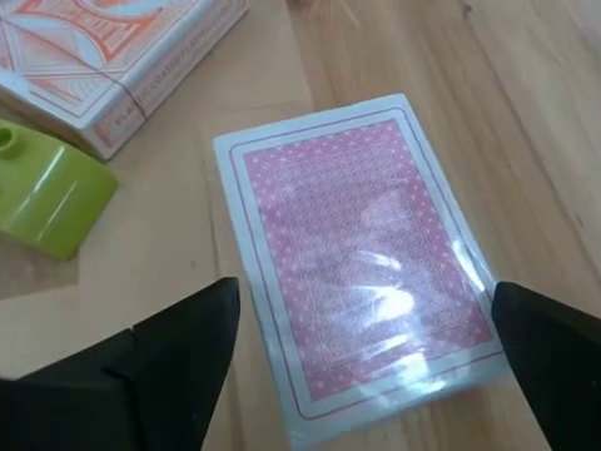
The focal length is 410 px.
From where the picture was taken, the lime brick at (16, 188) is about 12 centimetres away.
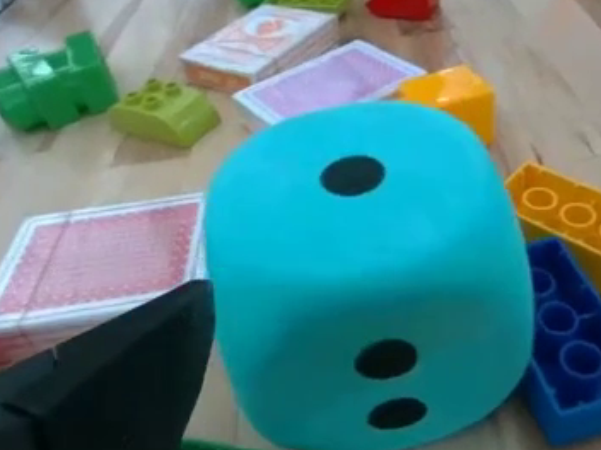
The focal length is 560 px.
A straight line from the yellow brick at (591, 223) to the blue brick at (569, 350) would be 6 centimetres long.
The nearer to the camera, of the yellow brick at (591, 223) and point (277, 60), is the yellow brick at (591, 223).
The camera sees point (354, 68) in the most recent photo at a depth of 32 centimetres.
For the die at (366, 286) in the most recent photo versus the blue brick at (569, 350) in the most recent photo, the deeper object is the blue brick.
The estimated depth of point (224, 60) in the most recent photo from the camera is 36 centimetres.
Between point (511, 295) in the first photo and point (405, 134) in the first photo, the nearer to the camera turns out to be point (511, 295) in the first photo.
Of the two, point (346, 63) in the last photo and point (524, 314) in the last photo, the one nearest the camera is point (524, 314) in the last photo.
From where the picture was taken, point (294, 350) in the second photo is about 13 centimetres away.
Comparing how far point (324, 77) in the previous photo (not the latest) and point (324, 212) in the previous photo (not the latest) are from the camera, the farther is point (324, 77) in the previous photo (not the latest).
